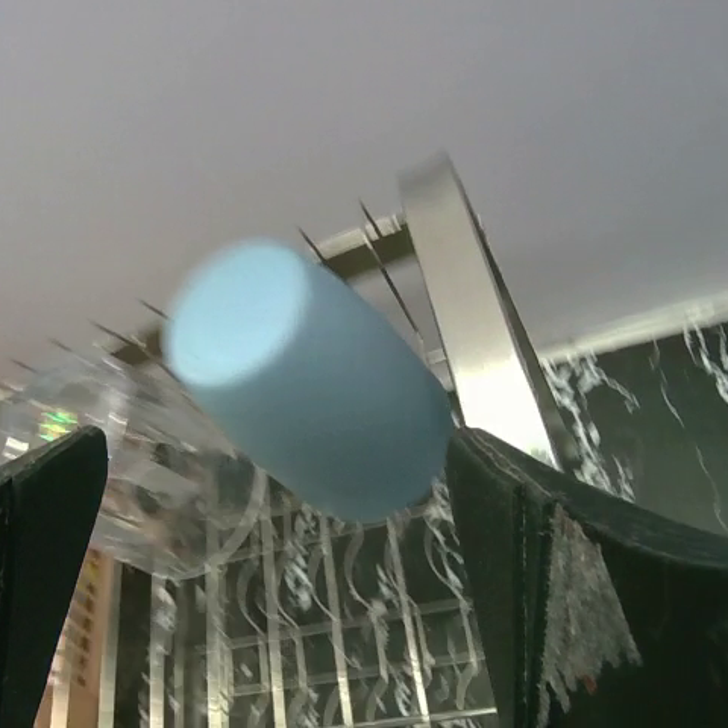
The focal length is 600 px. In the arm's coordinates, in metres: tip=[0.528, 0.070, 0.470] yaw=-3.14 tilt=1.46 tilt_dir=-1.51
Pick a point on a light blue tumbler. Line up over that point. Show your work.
Light blue tumbler: pixel (305, 378)
Where the gripper would land: (550, 646)
Gap right in the image: about 0.000 m
Gap up in the image: about 0.025 m
Image right, in the arm's axes = (cos(yaw), sin(yaw)) = (cos(-3.14), sin(-3.14)) = (-1.000, -0.002)
Image up, in the arm's axes = (-sin(yaw), cos(yaw)) = (0.002, -1.000)
Move = gap right * image right + gap up * image up = 0.000 * (-1.000, -0.002) + 0.025 * (0.002, -1.000) = (0.000, -0.025) m
Goal = tip + move = (0.528, 0.070) + (0.000, -0.025) = (0.528, 0.045) m
Length of the move = sqrt(0.000^2 + (-0.025)^2) = 0.025 m
Lined up already (within 0.02 m)? 0.025 >= 0.02, so no
